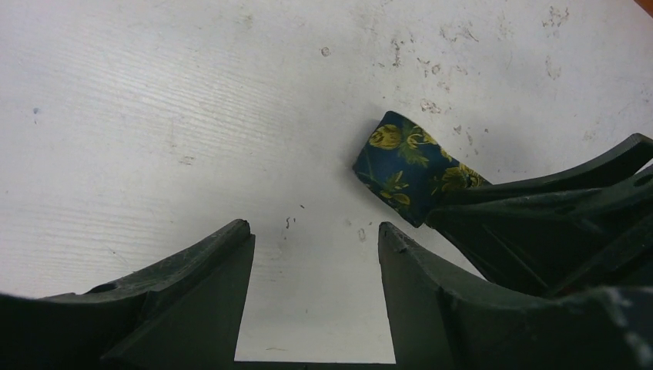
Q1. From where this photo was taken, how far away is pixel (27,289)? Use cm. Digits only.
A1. 20.0

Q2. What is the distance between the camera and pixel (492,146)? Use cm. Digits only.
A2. 31.0

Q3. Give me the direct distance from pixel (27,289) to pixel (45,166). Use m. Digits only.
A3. 0.075

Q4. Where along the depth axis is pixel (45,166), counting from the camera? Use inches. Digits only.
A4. 7.8

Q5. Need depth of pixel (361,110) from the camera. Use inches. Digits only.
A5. 10.4

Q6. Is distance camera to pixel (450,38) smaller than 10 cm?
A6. nope

